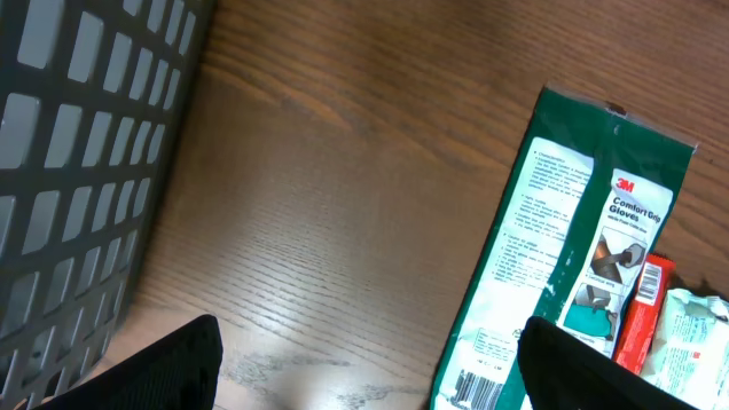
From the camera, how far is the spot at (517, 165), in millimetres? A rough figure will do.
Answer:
294 mm from the camera.
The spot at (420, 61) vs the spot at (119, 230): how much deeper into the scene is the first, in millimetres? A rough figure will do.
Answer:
62 mm behind.
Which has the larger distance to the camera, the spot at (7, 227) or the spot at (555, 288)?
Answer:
the spot at (555, 288)
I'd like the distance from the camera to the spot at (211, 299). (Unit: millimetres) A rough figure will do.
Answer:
Maybe 302 mm.
